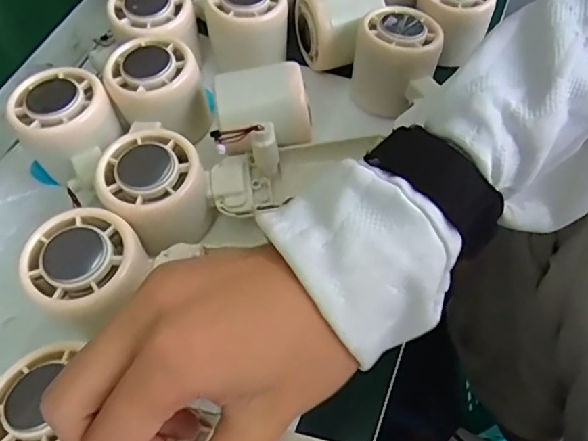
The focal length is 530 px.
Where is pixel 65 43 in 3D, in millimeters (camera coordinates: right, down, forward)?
(-179, -140, 436)

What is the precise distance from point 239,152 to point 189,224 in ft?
0.184

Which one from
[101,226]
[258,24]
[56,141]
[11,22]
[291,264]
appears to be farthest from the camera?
[11,22]

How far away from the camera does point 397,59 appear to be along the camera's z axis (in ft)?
1.076

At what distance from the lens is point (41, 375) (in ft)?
0.802

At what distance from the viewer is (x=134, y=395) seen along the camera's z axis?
0.585ft

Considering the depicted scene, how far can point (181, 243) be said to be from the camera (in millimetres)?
305

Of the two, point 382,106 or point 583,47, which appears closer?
point 583,47

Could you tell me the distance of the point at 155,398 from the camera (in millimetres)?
179

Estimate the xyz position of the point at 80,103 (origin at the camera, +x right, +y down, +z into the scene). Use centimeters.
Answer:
(-12.4, -6.9, 32.3)

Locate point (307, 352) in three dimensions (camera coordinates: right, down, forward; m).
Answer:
(0.005, 0.047, 0.195)

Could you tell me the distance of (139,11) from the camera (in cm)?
35.7

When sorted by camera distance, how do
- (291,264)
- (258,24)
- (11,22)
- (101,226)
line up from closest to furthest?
1. (291,264)
2. (101,226)
3. (258,24)
4. (11,22)

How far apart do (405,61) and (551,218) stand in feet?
0.473

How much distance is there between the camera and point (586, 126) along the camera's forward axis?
212 mm

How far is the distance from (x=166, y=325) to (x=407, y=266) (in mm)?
89

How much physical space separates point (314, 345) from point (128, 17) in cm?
26.6

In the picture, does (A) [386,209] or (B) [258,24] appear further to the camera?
(B) [258,24]

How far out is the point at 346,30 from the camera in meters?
0.356

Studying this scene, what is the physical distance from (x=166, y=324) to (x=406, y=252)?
8.9 centimetres

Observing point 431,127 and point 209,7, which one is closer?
point 431,127

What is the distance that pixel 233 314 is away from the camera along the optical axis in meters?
0.183

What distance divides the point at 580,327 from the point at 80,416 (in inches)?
10.10
